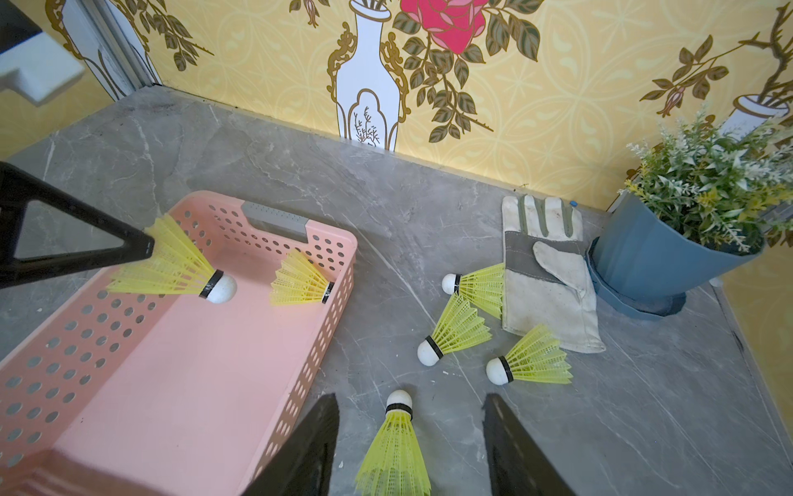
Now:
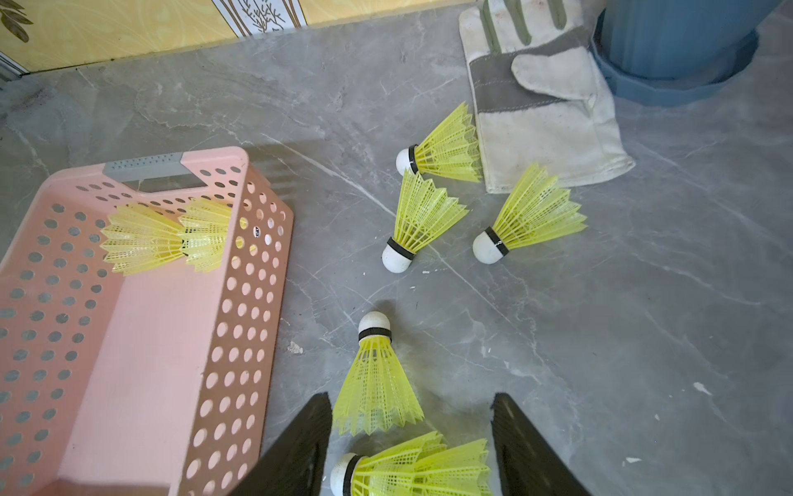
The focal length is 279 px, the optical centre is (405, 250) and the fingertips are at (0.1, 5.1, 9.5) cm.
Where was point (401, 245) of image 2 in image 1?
[437, 345]
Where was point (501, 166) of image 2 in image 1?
[516, 313]
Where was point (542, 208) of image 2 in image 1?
[545, 359]
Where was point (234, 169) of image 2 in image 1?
[338, 244]
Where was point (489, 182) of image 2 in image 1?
[505, 321]
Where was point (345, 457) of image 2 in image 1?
out of view
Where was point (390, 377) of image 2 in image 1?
[408, 453]
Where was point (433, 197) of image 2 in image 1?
[473, 321]
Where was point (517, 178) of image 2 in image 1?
[529, 328]
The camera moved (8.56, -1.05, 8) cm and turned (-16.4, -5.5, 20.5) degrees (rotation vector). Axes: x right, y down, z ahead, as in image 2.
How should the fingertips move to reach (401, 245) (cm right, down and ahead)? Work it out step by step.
Same point in image 1: (437, 345)
Lens distortion: small
Without the rotation = (437, 345) rotated by (16.4, 5.5, -20.5) degrees = (479, 243)
Shift in x = 479 - 401 = 78 px
Pixels from centre = 479 - 405 = 74 px
Depth = (focal length · move right - pixels from centre · move ahead) / shift = (279 · 8.56 - 74 · 8) / 78 = (2388.24 - 592) / 78 = 1796.24 / 78 = 23.0 cm
Right of the camera = (x - centre x) · depth / focal length = (401 - 405) · 23.0 / 279 = -0.3 cm
Down from the camera = (y - centre y) · depth / focal length = (245 - 250) · 23.0 / 279 = -0.4 cm
Offset = (right, down, depth) - fingertips = (-0.3, -0.4, 23.0) - (0.1, 5.1, 9.5) = (-0.4, -5.5, 13.5) cm
Between the fingers? no
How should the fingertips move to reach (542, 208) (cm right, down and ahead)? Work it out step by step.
Same point in image 1: (545, 359)
Lens distortion: small
Without the rotation = (545, 359) rotated by (16.4, 5.5, -20.5) degrees = (589, 219)
Shift in x = 589 - 542 = 47 px
Pixels from centre = 589 - 405 = 184 px
Depth = (focal length · move right - pixels from centre · move ahead) / shift = (279 · 8.56 - 184 · 8) / 47 = (2388.24 - 1472) / 47 = 916.24 / 47 = 19.5 cm
Right of the camera ≈ 9.6 cm
Down from the camera ≈ -2.7 cm
Offset = (right, down, depth) - fingertips = (9.6, -2.7, 19.5) - (0.1, 5.1, 9.5) = (9.5, -7.8, 10.0) cm
Between the fingers? no
